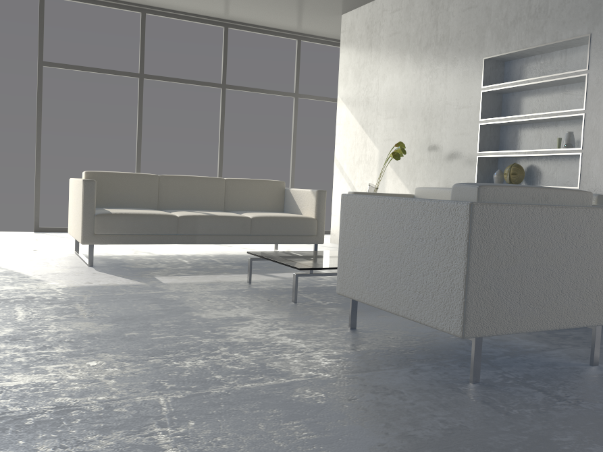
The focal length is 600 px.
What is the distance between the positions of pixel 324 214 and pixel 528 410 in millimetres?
3219

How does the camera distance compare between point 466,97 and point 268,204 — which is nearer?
point 466,97

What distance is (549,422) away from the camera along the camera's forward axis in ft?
5.45

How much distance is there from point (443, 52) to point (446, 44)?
0.07m

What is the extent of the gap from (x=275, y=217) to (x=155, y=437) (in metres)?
3.27

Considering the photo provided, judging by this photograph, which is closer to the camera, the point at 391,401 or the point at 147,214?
the point at 391,401

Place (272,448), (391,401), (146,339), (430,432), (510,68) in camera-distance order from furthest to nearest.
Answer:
(510,68) > (146,339) > (391,401) > (430,432) > (272,448)

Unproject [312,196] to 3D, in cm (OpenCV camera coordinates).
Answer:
(9, -24, 490)

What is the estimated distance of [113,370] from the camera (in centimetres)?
193

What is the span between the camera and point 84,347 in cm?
216

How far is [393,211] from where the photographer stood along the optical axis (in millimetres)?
2246

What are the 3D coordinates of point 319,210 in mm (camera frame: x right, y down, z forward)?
(148, -129, 4844)

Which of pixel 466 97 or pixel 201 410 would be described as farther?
pixel 466 97

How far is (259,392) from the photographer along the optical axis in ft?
5.86

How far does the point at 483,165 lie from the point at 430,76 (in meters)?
1.00

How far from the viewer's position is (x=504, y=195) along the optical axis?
2.03 meters

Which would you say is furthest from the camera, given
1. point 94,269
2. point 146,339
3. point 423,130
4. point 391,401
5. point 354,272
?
point 423,130

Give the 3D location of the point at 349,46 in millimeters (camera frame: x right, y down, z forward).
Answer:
(511, -1918, 6362)

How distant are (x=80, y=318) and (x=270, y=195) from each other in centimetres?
285

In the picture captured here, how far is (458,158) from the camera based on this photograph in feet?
15.9

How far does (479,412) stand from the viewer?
1711 millimetres

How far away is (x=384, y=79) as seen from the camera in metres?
5.79

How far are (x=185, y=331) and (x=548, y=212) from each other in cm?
146
